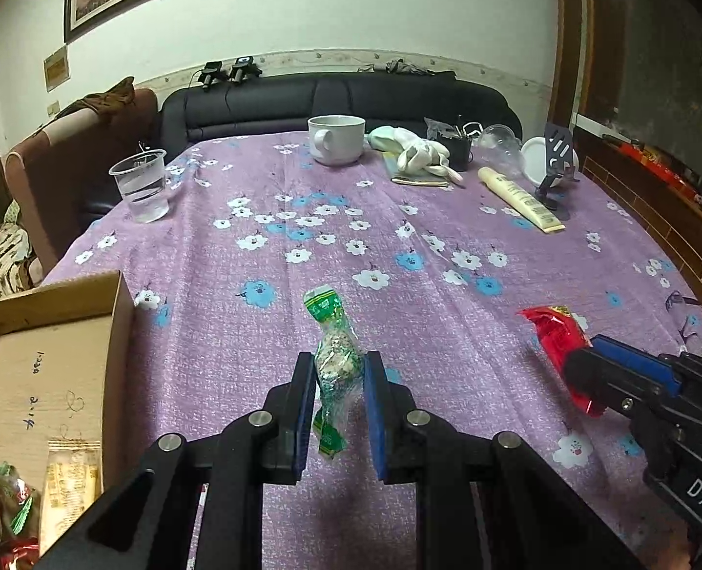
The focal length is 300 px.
| real distance the surface at [371, 511] to the surface at [132, 311] | 216 mm. |
| depth of the surface at [477, 110] | 1211 mm. |
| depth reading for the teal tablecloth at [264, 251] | Teal tablecloth not visible. |
| farther-by the purple tablecloth at [402, 236] vs the surface at [246, 350] | 96 mm. |
